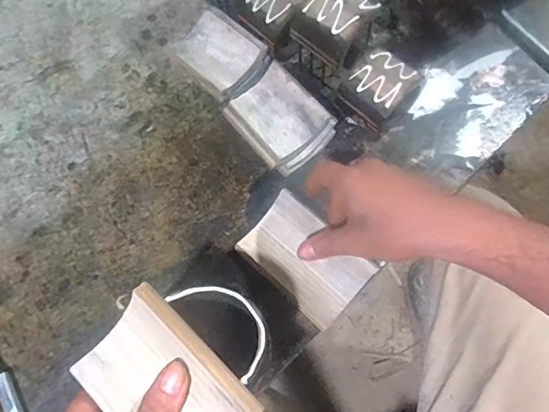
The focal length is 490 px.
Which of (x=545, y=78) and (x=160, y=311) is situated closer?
(x=160, y=311)

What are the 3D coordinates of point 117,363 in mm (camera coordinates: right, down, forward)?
(-104, 104, 334)

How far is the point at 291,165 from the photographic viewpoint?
0.49 meters

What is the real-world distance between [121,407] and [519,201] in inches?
37.12

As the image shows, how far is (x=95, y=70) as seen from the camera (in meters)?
0.55

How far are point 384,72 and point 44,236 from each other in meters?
0.37

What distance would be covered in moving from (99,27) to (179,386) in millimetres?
443

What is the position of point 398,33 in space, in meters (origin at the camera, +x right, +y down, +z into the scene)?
(0.148, -0.206, 0.560)

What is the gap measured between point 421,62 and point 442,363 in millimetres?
340

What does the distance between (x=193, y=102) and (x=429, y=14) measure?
11.28 inches

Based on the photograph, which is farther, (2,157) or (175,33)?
(175,33)

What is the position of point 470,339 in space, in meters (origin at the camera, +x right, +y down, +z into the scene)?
(0.205, 0.139, 0.507)

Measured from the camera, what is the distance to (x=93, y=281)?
0.46m

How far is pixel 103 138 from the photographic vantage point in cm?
52.1

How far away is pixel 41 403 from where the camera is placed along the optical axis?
16.50 inches

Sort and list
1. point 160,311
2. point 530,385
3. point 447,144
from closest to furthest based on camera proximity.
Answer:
point 160,311 → point 530,385 → point 447,144

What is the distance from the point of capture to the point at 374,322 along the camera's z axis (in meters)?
0.97

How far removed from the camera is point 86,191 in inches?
19.69

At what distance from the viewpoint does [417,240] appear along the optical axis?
1.156 feet

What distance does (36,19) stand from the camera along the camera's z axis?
58.2 cm

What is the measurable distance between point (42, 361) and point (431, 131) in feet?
1.42

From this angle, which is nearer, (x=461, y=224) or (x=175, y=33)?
(x=461, y=224)

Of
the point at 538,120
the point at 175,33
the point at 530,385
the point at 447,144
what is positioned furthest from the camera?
the point at 538,120
